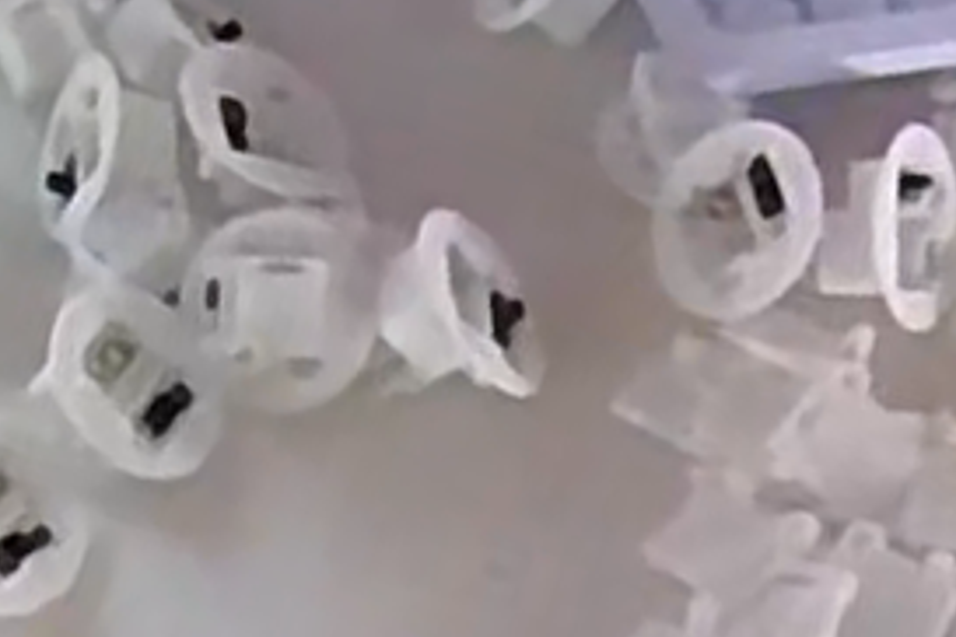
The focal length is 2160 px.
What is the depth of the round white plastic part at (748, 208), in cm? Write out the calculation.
Endpoints: (738, 120), (736, 320)
Physical size ≈ 3.3 cm
Apparent size = √((738 - 736)² + (320 - 120)²) = 200 px
Depth = focal length · physical size / apparent size = 2160 · 3.3 / 200 = 35.6 cm
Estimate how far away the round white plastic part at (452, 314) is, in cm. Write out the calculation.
Endpoints: (437, 208), (437, 381)
Physical size ≈ 2.8 cm
Apparent size = 381 - 208 = 173 px
Depth = focal length · physical size / apparent size = 2160 · 2.8 / 173 = 35.0 cm
